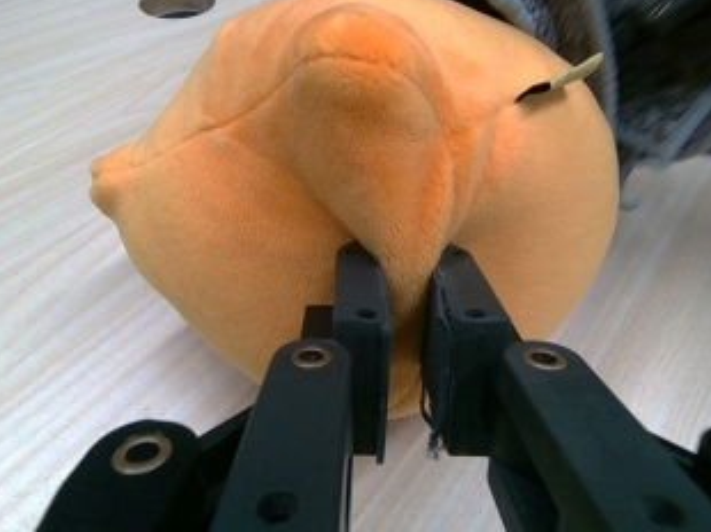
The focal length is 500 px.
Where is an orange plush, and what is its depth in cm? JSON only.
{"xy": [342, 134], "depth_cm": 9.0}
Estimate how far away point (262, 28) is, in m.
0.105
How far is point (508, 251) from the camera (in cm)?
11.2
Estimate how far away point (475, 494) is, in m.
0.146
